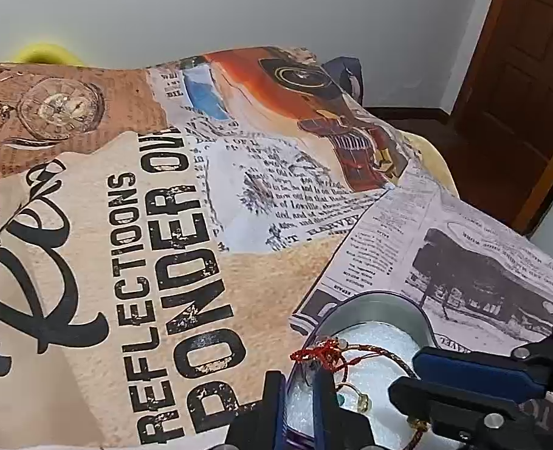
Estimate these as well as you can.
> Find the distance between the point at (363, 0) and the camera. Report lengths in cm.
141.4
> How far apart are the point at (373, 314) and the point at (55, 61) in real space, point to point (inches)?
51.8
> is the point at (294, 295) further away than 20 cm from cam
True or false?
True
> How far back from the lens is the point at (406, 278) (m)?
0.250
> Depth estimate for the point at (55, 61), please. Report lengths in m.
1.026
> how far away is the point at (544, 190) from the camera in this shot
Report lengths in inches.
39.8
